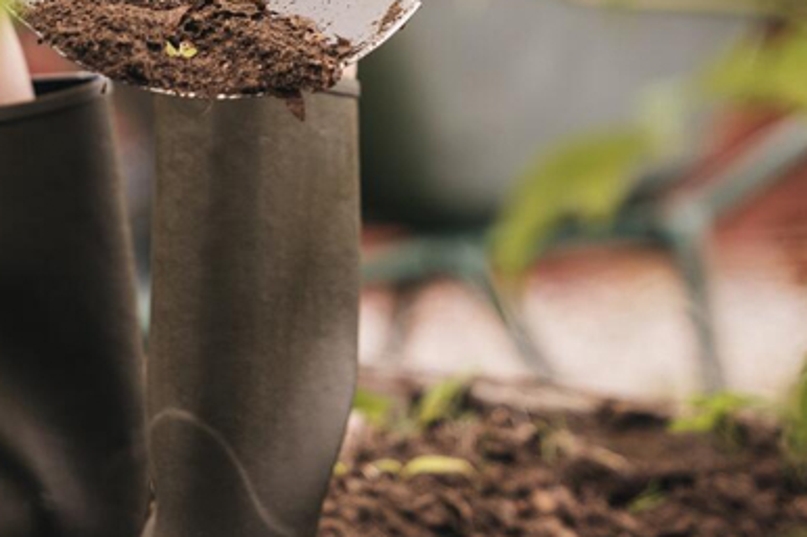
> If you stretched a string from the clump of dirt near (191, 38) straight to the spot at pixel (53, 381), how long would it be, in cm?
Close to 31.7 centimeters.
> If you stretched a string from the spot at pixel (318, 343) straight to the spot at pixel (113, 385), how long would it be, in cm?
Close to 17.3 centimeters.
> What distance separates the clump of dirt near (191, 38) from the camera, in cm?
Roughly 173.7 centimeters.
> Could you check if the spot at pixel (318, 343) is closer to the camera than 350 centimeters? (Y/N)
Y
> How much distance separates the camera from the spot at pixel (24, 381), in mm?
Around 1940 millimeters.
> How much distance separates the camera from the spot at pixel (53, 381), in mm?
Its depth is about 1945 millimeters.
